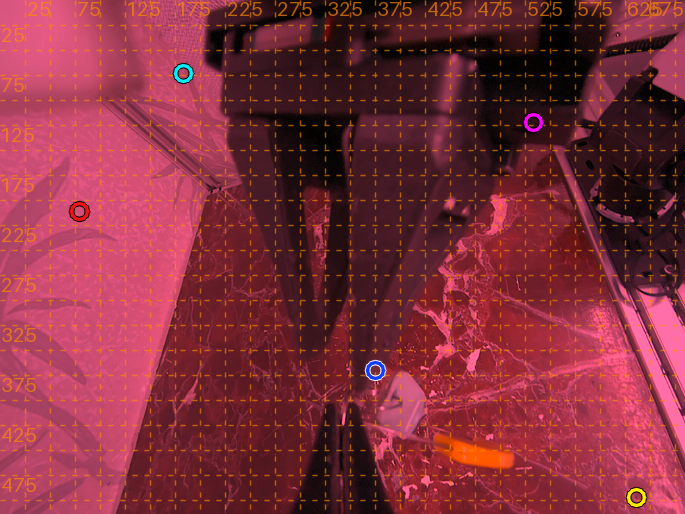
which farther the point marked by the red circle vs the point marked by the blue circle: The point marked by the red circle.
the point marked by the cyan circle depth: 55.2 cm.
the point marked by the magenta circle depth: 6.6 cm.
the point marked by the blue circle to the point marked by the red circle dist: 64.4 cm.
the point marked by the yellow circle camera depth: 25.0 cm.
